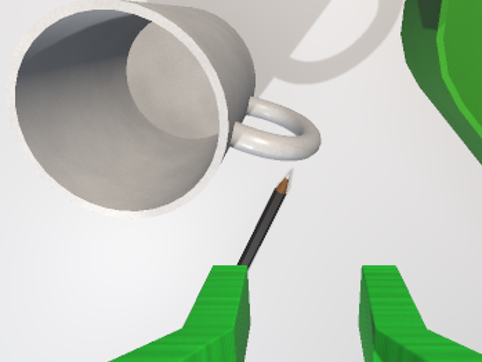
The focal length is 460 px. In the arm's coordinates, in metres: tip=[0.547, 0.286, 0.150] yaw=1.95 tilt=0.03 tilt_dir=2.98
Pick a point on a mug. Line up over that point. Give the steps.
Mug: pixel (140, 105)
Where the gripper would land: (300, 151)
Error right in the picture: about -0.089 m
Error up in the picture: about 0.028 m
Picture right, in the arm's axes = (cos(yaw), sin(yaw)) = (cos(1.95), sin(1.95)) = (-0.370, 0.929)
Picture up, in the arm's axes = (-sin(yaw), cos(yaw)) = (-0.929, -0.370)
Move = error right * picture right + error up * picture up = -0.089 * (-0.370, 0.929) + 0.028 * (-0.929, -0.370) = (0.007, -0.093) m
Target = tip + move = (0.547, 0.286) + (0.007, -0.093) = (0.554, 0.193) m
Length of the move = sqrt(0.007^2 + (-0.093)^2) = 0.093 m
Lined up before moving (within 0.02 m)? 0.093 >= 0.02, so no
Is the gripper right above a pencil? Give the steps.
Pencil: pixel (264, 223)
Where the gripper would land: (300, 151)
Error right in the picture: about -0.022 m
Error up in the picture: about -0.043 m
Picture right, in the arm's axes = (cos(yaw), sin(yaw)) = (cos(1.95), sin(1.95)) = (-0.370, 0.929)
Picture up, in the arm's axes = (-sin(yaw), cos(yaw)) = (-0.929, -0.370)
Move = error right * picture right + error up * picture up = -0.022 * (-0.370, 0.929) + (-0.043) * (-0.929, -0.370) = (0.048, -0.005) m
Target = tip + move = (0.547, 0.286) + (0.048, -0.005) = (0.595, 0.281) m
Length of the move = sqrt(0.048^2 + (-0.005)^2) = 0.048 m
Lined up (within 0.02 m)? 0.048 >= 0.02, so no
